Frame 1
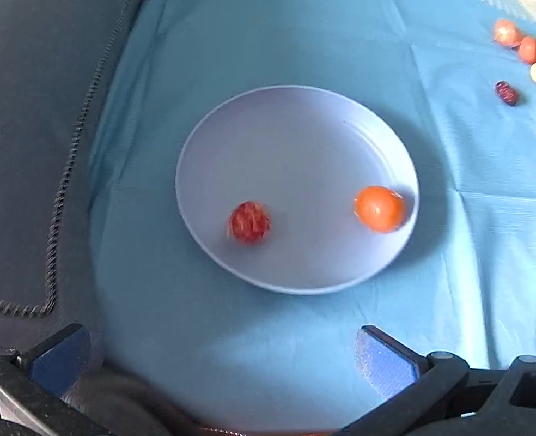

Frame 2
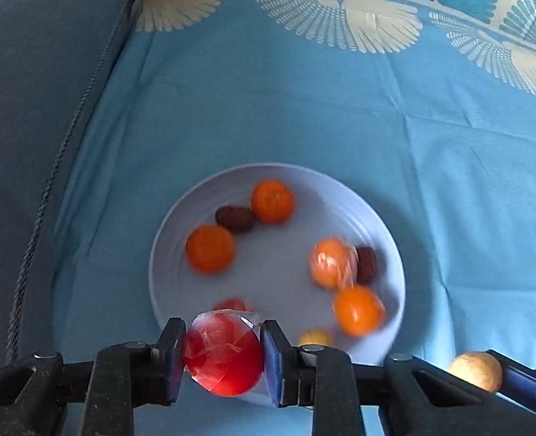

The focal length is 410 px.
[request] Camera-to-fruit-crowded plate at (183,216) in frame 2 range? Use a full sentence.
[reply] The fruit-crowded plate at (183,216) in frame 2 is at a depth of 0.319 m.
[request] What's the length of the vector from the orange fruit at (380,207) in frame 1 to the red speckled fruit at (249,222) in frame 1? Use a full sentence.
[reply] Measured in 3D, the distance from the orange fruit at (380,207) in frame 1 to the red speckled fruit at (249,222) in frame 1 is 0.101 m.
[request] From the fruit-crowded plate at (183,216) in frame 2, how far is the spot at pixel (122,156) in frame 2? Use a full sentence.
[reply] The 3D distance between the fruit-crowded plate at (183,216) in frame 2 and the spot at pixel (122,156) in frame 2 comes to 0.106 m.
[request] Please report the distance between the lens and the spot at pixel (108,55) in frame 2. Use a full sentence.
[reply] Measured from the camera, the spot at pixel (108,55) in frame 2 is 0.410 m away.
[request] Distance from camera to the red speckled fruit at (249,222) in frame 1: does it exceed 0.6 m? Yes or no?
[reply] No.
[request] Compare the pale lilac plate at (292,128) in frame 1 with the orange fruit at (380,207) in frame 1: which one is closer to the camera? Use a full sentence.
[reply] Looking at the pale lilac plate at (292,128) in frame 1 and the orange fruit at (380,207) in frame 1, the camera sits closer to the orange fruit.
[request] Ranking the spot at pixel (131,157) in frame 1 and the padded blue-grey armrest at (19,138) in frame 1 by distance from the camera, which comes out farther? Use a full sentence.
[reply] From the camera's viewpoint, the farther of the spot at pixel (131,157) in frame 1 and the padded blue-grey armrest at (19,138) in frame 1 is the spot at pixel (131,157) in frame 1.
